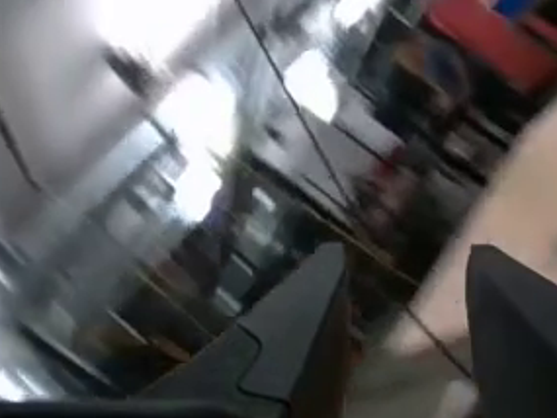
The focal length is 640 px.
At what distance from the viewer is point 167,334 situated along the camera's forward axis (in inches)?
176.51

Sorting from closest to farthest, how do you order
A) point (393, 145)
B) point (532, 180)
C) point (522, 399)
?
point (522, 399) → point (532, 180) → point (393, 145)

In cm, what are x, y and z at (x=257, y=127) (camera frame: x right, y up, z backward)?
(-13.9, 56.8, -441.0)

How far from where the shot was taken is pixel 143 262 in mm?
4443

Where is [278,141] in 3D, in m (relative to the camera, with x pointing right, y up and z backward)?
(0.009, 0.472, -4.389)

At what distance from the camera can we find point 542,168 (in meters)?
1.19

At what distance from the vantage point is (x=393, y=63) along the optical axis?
373.9 centimetres

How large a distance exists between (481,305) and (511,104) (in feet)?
12.04

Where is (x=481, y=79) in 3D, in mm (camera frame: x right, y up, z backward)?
(1178, 752, -3519)

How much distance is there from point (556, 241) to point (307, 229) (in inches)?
140.20

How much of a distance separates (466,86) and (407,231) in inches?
38.76

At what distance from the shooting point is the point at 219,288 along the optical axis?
4531mm

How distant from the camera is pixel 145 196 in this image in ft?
14.50

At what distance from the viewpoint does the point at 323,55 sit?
4130 millimetres

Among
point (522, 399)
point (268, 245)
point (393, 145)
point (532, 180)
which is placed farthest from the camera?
point (268, 245)

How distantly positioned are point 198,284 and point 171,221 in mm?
470

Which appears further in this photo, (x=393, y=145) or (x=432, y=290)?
(x=393, y=145)

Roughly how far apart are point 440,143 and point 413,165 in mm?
227

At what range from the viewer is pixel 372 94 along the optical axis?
3863 mm

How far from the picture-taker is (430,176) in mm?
3841

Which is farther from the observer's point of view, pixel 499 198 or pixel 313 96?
pixel 313 96
